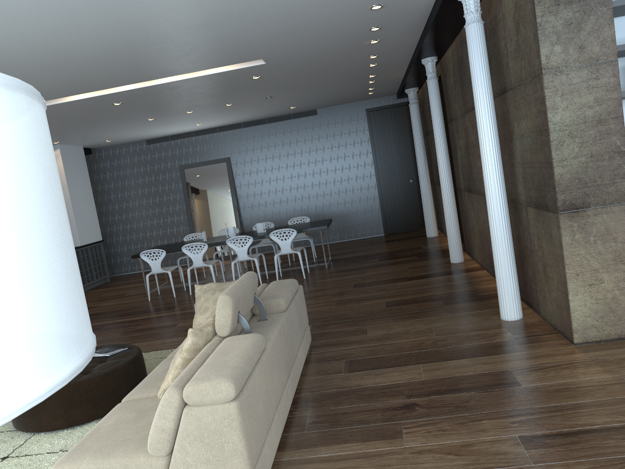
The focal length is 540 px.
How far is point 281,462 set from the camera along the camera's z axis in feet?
10.0

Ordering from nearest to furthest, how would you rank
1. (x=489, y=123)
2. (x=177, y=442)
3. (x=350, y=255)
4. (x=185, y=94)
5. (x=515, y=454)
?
(x=177, y=442) → (x=515, y=454) → (x=489, y=123) → (x=185, y=94) → (x=350, y=255)

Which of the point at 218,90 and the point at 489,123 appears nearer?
the point at 489,123

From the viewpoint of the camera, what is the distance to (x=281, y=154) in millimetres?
12144

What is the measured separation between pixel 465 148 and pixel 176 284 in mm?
5785

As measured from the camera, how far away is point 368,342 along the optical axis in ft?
16.1

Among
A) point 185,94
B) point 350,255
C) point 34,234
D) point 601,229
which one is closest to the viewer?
point 34,234

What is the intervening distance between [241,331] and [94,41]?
9.38 ft

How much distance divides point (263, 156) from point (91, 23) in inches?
316

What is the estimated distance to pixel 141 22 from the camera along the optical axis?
436cm

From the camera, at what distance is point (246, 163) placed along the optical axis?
12.2 meters

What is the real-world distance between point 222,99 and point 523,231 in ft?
18.0

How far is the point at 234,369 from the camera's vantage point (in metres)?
2.63

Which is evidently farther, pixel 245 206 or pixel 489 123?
pixel 245 206

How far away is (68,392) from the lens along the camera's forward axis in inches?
155

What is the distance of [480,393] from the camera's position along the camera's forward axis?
11.5 ft

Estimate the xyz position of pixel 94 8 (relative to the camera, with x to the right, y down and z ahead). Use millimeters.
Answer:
(-1570, -1627, 3895)

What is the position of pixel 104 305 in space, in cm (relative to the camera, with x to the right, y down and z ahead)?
(-349, 119, 907)

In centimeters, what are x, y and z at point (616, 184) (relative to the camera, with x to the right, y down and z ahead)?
(216, -36, 385)

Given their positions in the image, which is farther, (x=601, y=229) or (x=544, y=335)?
(x=544, y=335)

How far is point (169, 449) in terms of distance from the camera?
2.57 meters

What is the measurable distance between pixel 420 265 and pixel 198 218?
6.14 m

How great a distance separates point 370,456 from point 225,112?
819cm
